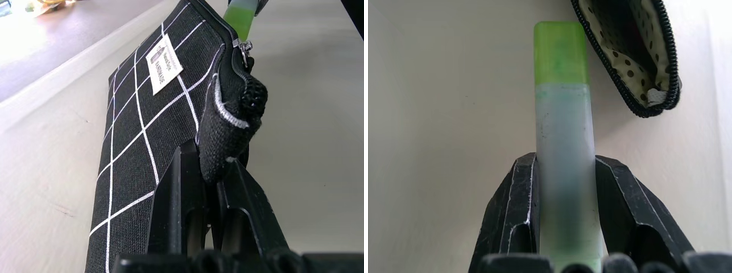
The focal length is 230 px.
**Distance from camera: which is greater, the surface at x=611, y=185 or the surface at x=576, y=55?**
surface at x=576, y=55

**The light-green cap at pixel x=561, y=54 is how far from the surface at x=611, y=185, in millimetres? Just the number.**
57

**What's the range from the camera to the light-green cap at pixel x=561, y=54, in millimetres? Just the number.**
94

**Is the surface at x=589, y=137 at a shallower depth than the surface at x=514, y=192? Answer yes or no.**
no

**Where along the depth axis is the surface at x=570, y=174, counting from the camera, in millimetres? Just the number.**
84

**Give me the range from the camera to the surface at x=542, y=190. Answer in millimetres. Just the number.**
84

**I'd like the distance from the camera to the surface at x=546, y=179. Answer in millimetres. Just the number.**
84

